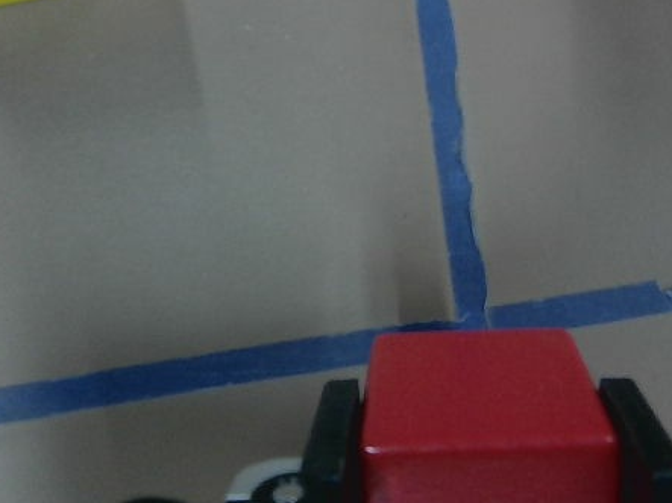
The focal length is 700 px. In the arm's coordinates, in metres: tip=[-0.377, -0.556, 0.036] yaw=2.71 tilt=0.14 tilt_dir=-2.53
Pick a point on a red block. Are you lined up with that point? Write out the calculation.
Red block: at (483, 420)
Where the gripper would land: (477, 418)
Error right in the image ≈ -0.001 m
Error up in the image ≈ 0.007 m
Image right, in the arm's axes = (cos(yaw), sin(yaw)) = (cos(2.71), sin(2.71)) = (-0.908, 0.418)
Image up, in the arm's axes = (-sin(yaw), cos(yaw)) = (-0.418, -0.908)
Move = error right × image right + error up × image up = -0.001 × (-0.908, 0.418) + 0.007 × (-0.418, -0.908) = (-0.002, -0.007) m
Goal = tip + move = (-0.377, -0.556) + (-0.002, -0.007) = (-0.379, -0.563) m
Distance to move = √((-0.002)² + (-0.007)²) = 0.007 m
Lined up (within 0.02 m)? 0.007 < 0.02, so yes
